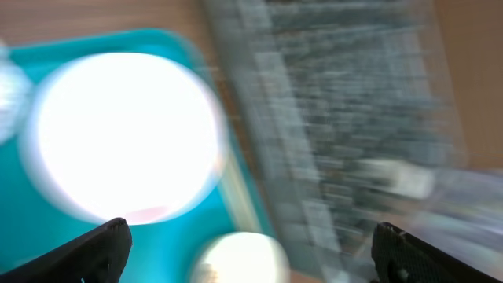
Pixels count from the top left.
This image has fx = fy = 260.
Report fingertip-to-teal tray seen at column 37, row 228 range. Tell me briefly.
Answer:
approx 251 millimetres
